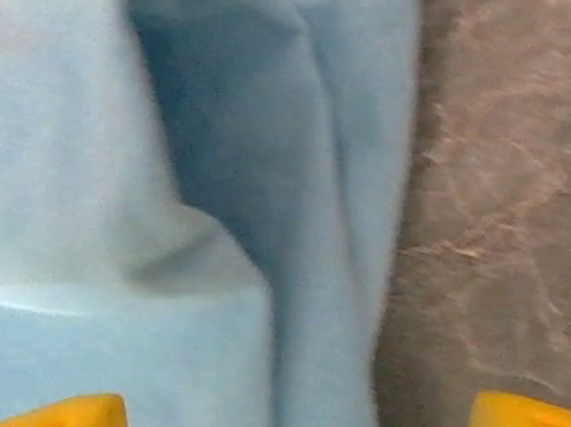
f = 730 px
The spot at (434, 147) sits 141 mm from the camera.
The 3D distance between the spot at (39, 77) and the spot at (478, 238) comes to 85 mm.
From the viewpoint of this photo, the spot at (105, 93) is 119 mm away.
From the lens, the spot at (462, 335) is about 143 mm away.
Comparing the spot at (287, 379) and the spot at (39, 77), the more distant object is the spot at (287, 379).
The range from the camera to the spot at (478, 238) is 139 mm.
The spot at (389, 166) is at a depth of 141 mm.
